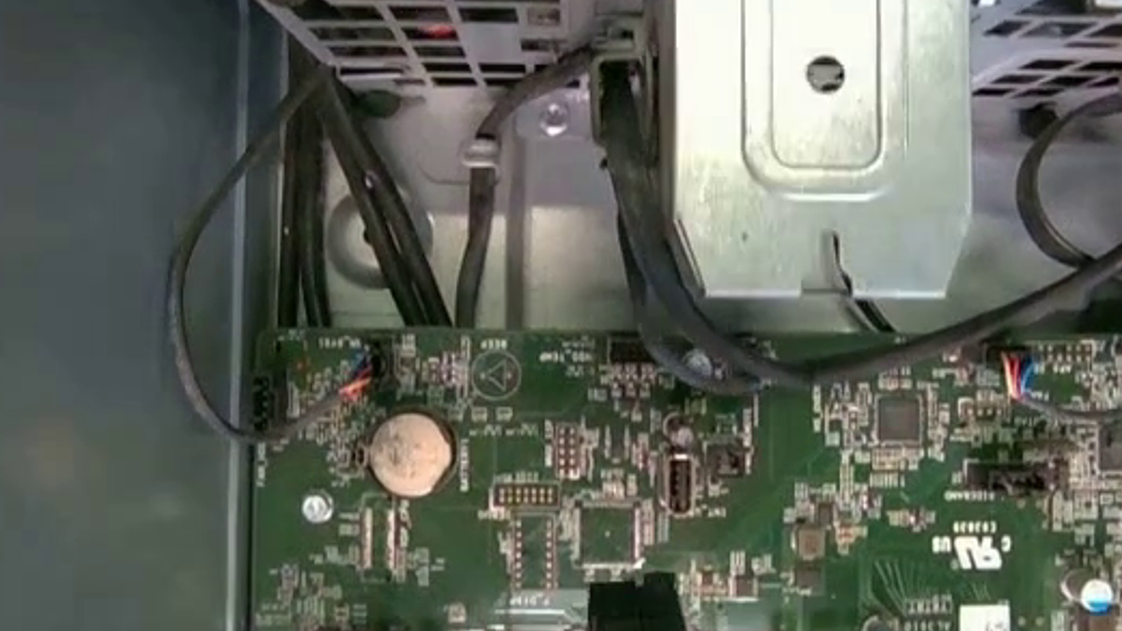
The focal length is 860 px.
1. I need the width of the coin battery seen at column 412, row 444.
Probably around 22 millimetres.
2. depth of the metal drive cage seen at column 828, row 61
Estimated at 138 millimetres.
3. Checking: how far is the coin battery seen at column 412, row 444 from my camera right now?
The depth is 207 millimetres.
